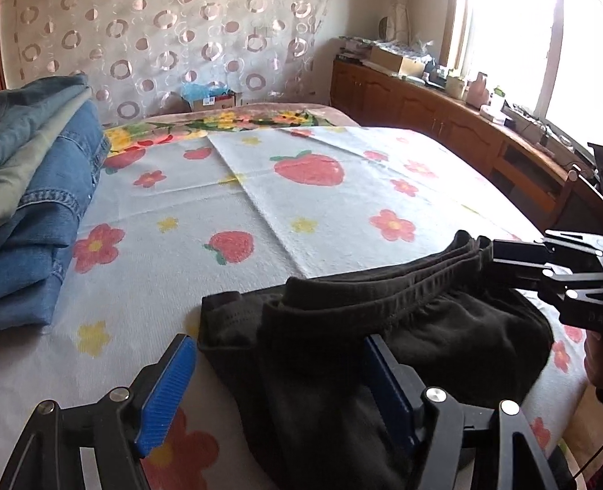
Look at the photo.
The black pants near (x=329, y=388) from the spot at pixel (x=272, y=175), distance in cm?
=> 22.7 cm
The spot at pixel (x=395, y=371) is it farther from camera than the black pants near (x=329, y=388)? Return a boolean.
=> false
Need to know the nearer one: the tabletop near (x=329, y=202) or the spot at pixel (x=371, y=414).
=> the spot at pixel (x=371, y=414)
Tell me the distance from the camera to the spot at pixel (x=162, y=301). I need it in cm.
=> 16.2 cm
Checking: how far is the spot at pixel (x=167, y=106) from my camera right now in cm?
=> 169.7 cm
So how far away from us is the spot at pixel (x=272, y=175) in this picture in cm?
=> 28.6 cm
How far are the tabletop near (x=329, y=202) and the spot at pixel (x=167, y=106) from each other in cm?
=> 199.3 cm
